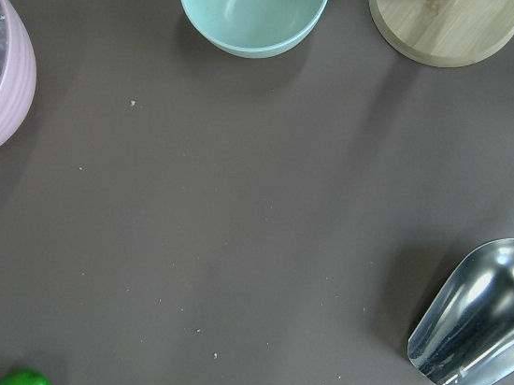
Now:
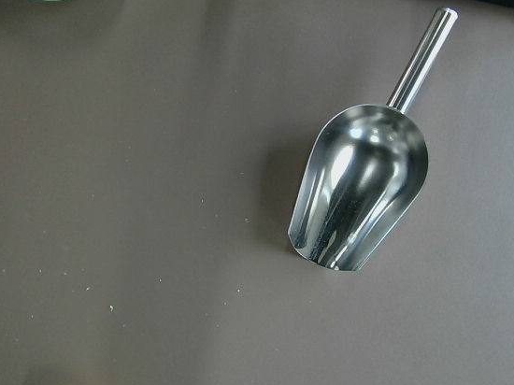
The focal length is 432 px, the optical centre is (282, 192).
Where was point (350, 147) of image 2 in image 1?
[492, 271]
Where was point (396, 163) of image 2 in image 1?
out of view
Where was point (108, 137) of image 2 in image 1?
[254, 193]
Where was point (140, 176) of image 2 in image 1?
[274, 237]
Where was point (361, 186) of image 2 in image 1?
[494, 313]
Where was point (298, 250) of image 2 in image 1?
[411, 358]
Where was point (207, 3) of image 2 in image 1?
[380, 89]
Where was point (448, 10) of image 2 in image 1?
out of view
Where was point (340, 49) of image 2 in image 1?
[500, 166]
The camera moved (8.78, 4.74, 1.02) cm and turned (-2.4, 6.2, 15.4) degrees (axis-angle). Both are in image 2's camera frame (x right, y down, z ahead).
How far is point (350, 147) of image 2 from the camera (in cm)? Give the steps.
Same point in image 1: (492, 271)
Lens distortion: small
Without the rotation = (492, 271) rotated by (2.4, -6.2, -15.4) degrees = (447, 200)
Parallax in x = 447 - 350 = 97 px
Pixels from centre = 447 - 282 = 165 px
Depth = (focal length · move right - pixels from centre · move ahead) / parallax = (432 · 8.78 - 165 · 1.02) / 97 = (3792.96 - 168.3) / 97 = 3624.66 / 97 = 37.4 cm
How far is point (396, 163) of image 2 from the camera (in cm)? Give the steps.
Same point in image 1: out of view, so can't triangulate
Depth by eye ≈ 37.0 cm
